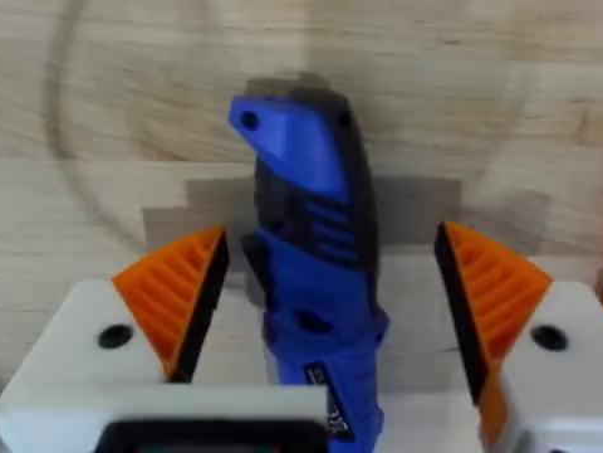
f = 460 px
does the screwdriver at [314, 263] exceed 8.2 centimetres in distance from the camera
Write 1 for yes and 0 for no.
1
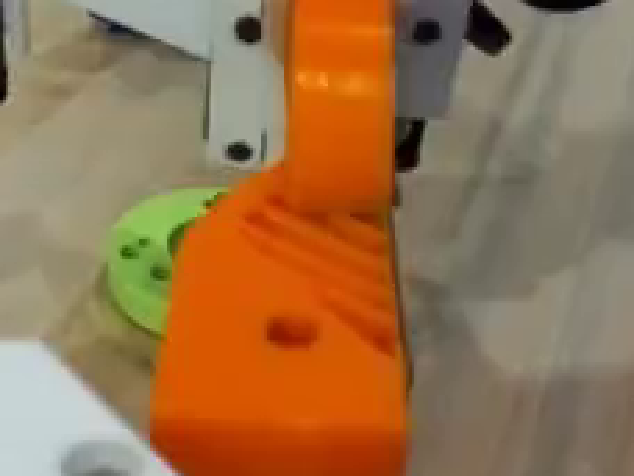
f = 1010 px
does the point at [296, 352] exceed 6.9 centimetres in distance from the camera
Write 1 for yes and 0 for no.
1
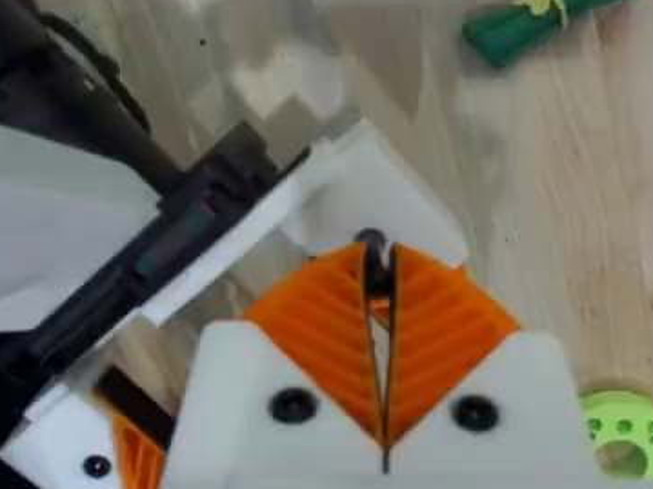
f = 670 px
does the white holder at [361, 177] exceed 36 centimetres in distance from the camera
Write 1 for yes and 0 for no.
0
